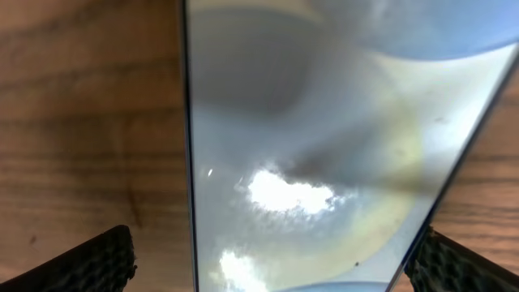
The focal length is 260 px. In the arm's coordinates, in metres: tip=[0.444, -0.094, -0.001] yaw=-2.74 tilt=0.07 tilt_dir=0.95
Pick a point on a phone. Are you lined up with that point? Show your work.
Phone: at (334, 122)
Spot straight below the gripper: (257, 237)
Offset right in the image ~ 0.022 m
Offset up in the image ~ 0.046 m
Image right, in the arm's axes = (cos(yaw), sin(yaw)) = (cos(-2.74), sin(-2.74)) = (-0.920, -0.391)
Image up, in the arm's axes = (-sin(yaw), cos(yaw)) = (0.391, -0.920)
Move = offset right * image right + offset up * image up = 0.022 * (-0.920, -0.391) + 0.046 * (0.391, -0.920) = (-0.002, -0.051) m
Goal = tip + move = (0.444, -0.094) + (-0.002, -0.051) = (0.442, -0.145) m
Distance to move = sqrt((-0.002)**2 + (-0.051)**2) = 0.051 m
Lined up (within 0.02 m)? 0.051 >= 0.02, so no
